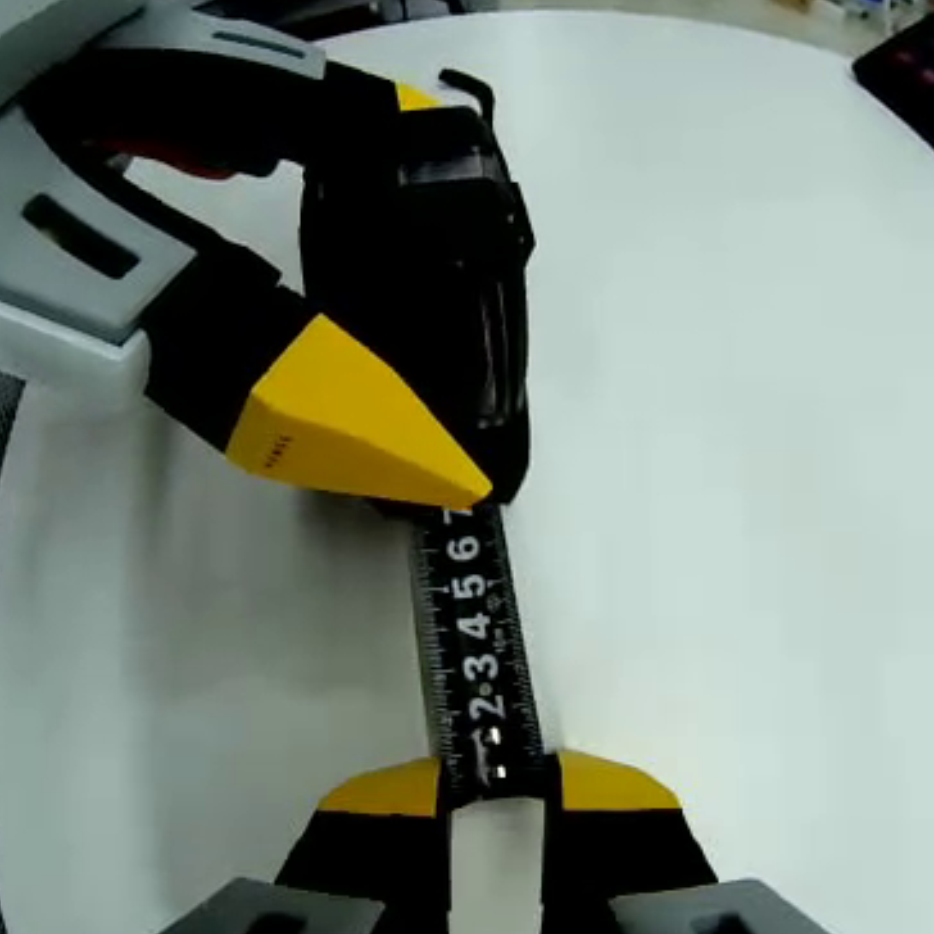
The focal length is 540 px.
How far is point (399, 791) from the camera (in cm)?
8.3
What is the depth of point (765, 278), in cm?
18.1
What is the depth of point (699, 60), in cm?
26.2
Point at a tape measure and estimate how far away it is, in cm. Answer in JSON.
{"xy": [473, 653], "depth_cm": 11.6}
